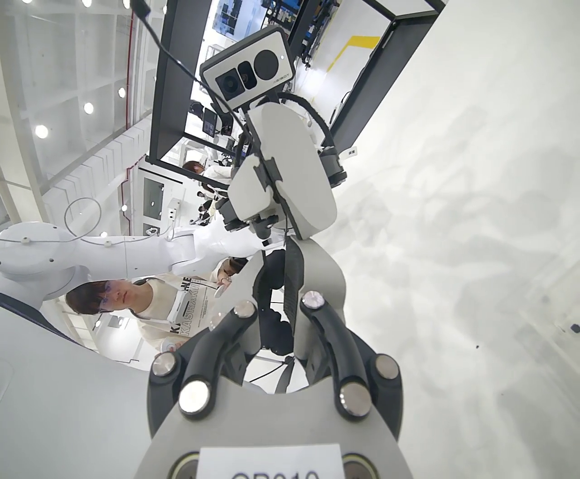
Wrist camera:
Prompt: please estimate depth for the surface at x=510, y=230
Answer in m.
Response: 0.15m

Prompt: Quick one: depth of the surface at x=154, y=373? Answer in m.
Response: 0.06m

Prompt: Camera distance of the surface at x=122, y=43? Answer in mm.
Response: 2978mm

